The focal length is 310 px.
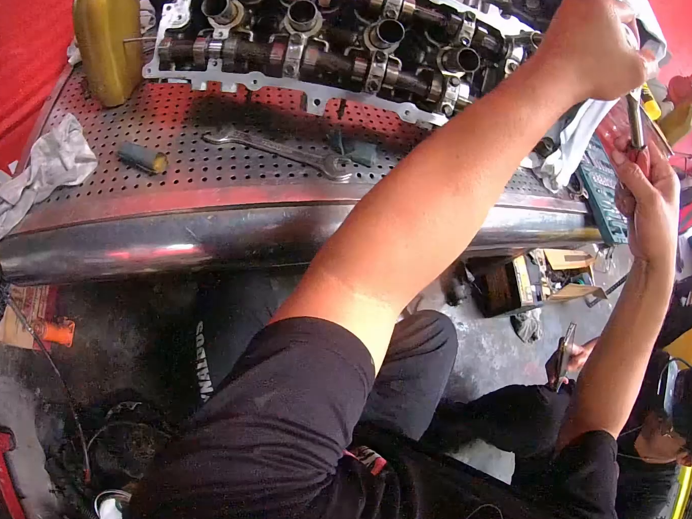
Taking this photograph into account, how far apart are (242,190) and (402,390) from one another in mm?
442

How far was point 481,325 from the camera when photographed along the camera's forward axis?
1091mm

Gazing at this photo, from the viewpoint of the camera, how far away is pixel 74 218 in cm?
24.1

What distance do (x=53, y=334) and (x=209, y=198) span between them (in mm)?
898

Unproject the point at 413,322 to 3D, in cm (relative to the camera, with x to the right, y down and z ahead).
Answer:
(13.6, 12.7, 60.8)

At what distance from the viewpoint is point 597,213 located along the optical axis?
19.71 inches

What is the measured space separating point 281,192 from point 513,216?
13.85 inches

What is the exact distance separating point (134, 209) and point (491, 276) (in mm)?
1065

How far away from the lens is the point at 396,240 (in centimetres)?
19.8

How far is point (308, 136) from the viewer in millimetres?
376

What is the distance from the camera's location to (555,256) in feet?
3.688

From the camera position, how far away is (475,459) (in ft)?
2.859

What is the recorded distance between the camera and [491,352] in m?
1.064

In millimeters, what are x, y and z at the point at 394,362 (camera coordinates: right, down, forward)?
(92, 194, 562)

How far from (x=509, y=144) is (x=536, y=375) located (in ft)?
4.111

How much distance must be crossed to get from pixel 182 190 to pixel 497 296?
1.067 metres

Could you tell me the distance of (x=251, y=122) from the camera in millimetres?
363

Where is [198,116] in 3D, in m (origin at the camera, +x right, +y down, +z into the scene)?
(-0.192, -0.190, 0.346)
